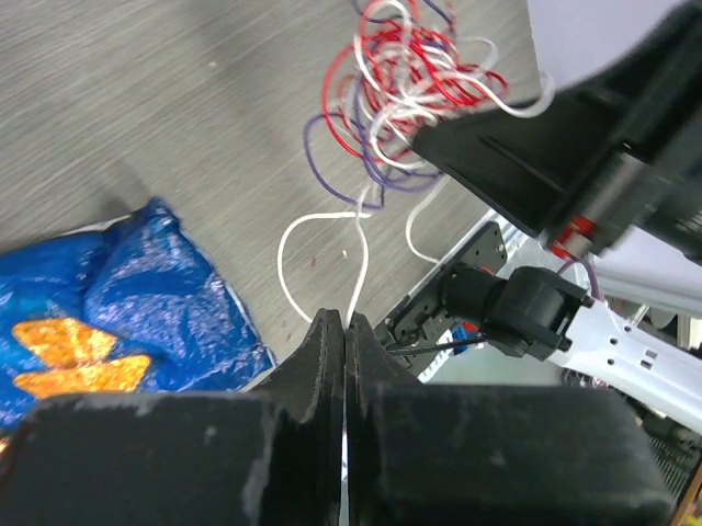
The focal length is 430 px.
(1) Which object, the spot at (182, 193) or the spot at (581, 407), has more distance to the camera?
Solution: The spot at (182, 193).
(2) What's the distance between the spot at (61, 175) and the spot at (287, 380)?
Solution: Roughly 25.4 cm.
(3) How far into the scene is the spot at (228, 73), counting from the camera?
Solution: Roughly 30.7 cm.
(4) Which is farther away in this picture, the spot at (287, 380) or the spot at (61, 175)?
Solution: The spot at (61, 175).
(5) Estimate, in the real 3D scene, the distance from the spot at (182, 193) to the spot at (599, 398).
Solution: Roughly 31.4 cm.
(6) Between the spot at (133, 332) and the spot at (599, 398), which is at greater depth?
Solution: The spot at (133, 332).
